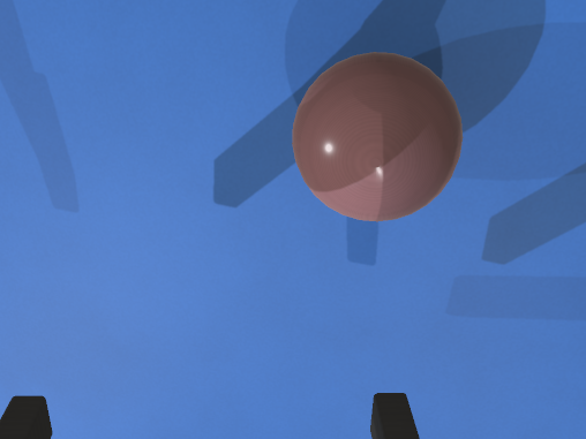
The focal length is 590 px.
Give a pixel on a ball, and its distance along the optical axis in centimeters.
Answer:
(377, 136), 9.7 centimeters

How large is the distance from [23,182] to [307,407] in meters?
0.094

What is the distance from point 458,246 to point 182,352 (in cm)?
7.7

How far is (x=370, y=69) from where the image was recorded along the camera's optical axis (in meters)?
0.100

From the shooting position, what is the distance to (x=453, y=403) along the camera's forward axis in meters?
0.153

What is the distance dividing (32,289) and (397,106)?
0.112m

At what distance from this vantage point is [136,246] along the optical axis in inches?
5.79

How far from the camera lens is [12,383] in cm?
17.0

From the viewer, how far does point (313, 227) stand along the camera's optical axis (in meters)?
0.139

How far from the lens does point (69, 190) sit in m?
0.143

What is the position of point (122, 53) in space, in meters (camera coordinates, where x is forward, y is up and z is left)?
(0.128, 0.037, 0.038)

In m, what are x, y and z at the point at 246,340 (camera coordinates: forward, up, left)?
(0.154, -0.031, 0.012)

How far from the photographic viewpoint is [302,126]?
0.105 meters

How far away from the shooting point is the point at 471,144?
12.6 cm
